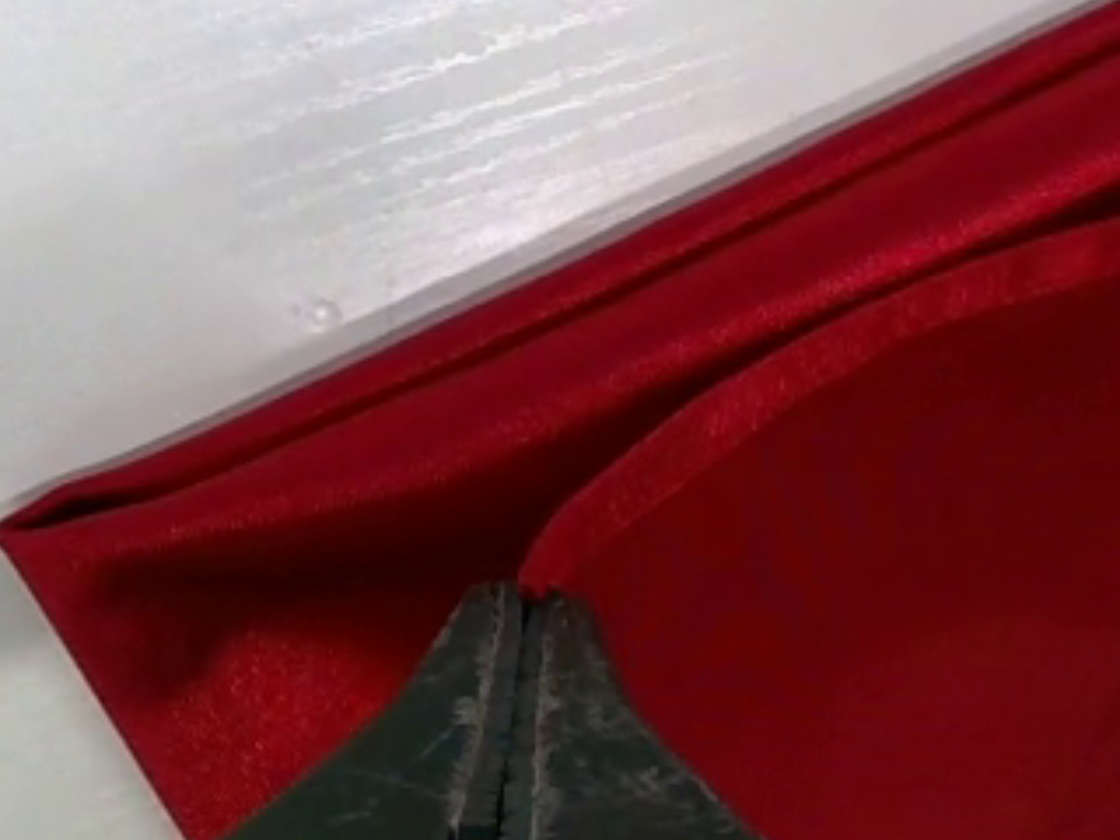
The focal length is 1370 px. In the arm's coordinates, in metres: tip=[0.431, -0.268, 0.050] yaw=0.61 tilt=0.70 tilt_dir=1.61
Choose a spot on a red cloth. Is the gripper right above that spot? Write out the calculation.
Red cloth: at (999, 505)
Going straight down, the gripper lands at: (462, 546)
Gap right in the image ≈ 0.085 m
Gap up in the image ≈ -0.008 m (as if seen from straight overhead; perspective puts the point's pixel above the landing spot)
Image right, in the arm's axes = (cos(yaw), sin(yaw)) = (cos(0.61), sin(0.61)) = (0.820, 0.573)
Image up, in the arm's axes = (-sin(yaw), cos(yaw)) = (-0.573, 0.820)
Move = gap right * image right + gap up * image up = 0.085 * (0.820, 0.573) + (-0.008) * (-0.573, 0.820) = (0.074, 0.042) m
Goal = tip + move = (0.431, -0.268) + (0.074, 0.042) = (0.505, -0.226) m
Distance to move = sqrt(0.074^2 + 0.042^2) = 0.085 m
Lined up (within 0.02 m)? 0.085 >= 0.02, so no
